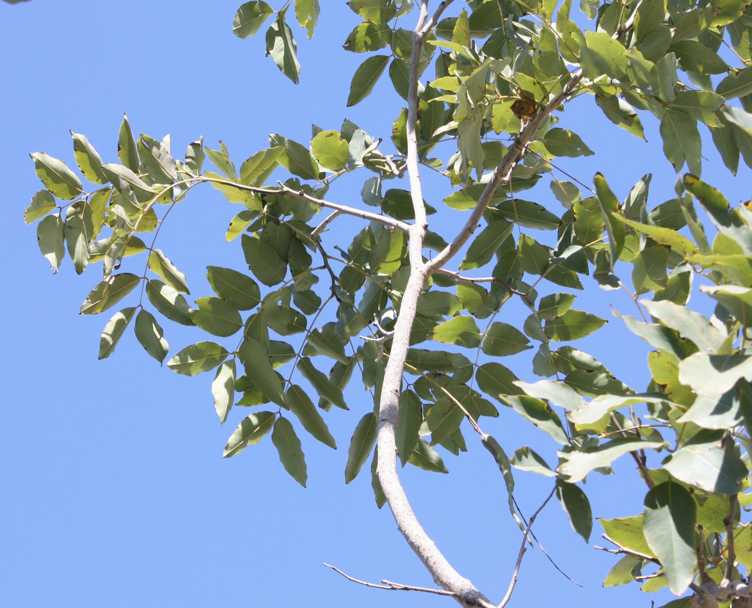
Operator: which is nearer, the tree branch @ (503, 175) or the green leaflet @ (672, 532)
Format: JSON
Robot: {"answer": "green leaflet"}
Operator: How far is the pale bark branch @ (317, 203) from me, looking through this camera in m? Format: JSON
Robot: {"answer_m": 1.157}
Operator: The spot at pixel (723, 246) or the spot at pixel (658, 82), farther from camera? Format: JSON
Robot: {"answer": "spot at pixel (658, 82)"}
